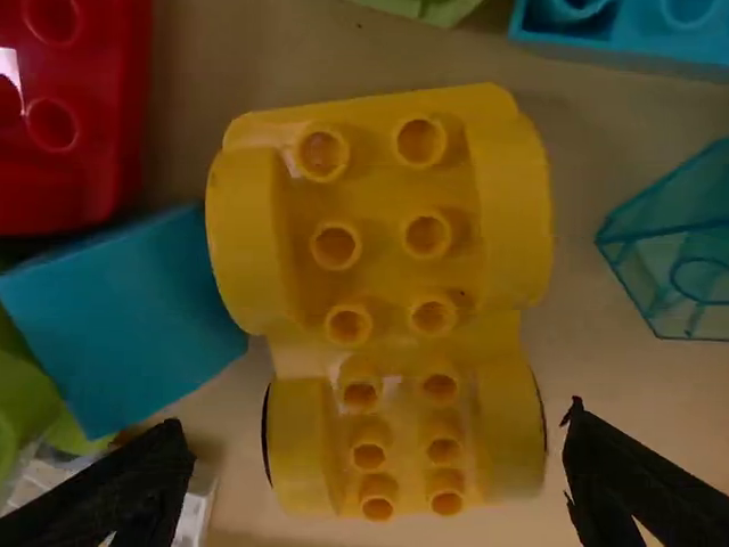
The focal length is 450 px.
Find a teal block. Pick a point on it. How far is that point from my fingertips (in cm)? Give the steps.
Where the fingertips would meet: pixel (376, 439), depth ≈ 9.5 cm
Teal block: pixel (127, 309), depth ≈ 8.0 cm
Forward = object depth − fingertip depth = 8.0 − 9.5 = -1.5 cm
Right of the fingertips ≈ -4.5 cm
Down from the fingertips ≈ -2.9 cm
Distance = √(forward² + right² + down²) = √((-1.5)² + (-4.5)² + (-2.9)²) = 5.6 cm
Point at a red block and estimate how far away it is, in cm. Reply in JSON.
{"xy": [68, 114], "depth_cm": 7.5}
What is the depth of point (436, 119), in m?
0.07
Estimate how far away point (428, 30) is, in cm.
9.0
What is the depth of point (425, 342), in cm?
9.1
